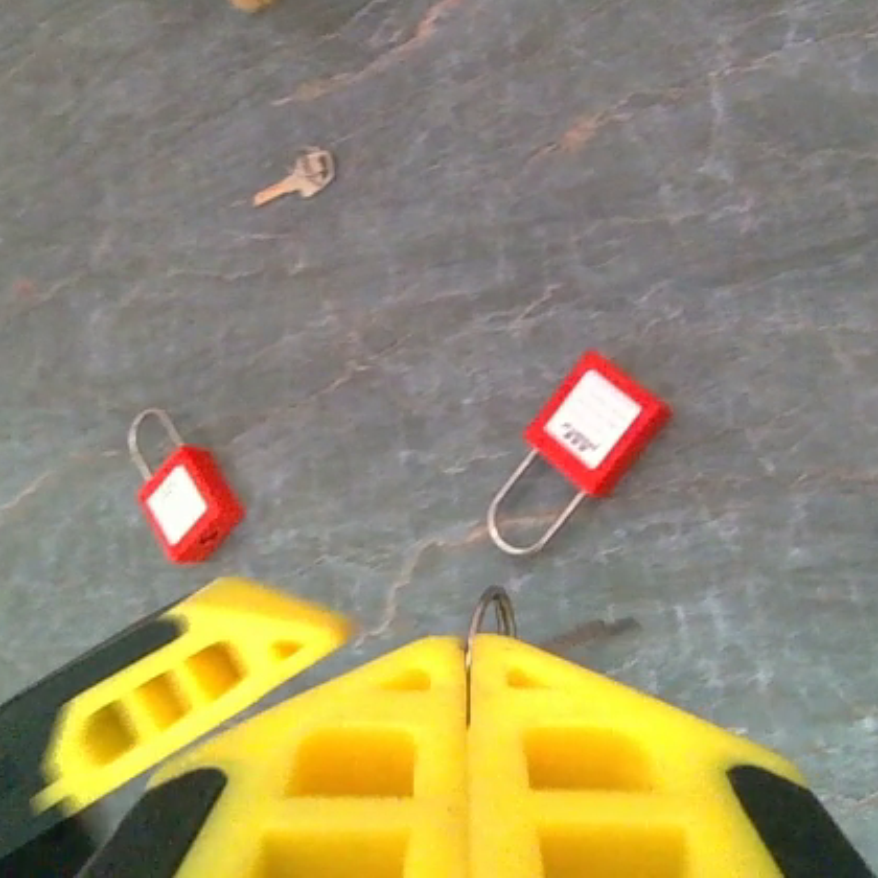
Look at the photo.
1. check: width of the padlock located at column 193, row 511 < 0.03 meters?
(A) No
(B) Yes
A
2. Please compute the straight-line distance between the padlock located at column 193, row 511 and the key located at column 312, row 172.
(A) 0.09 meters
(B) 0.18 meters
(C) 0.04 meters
B
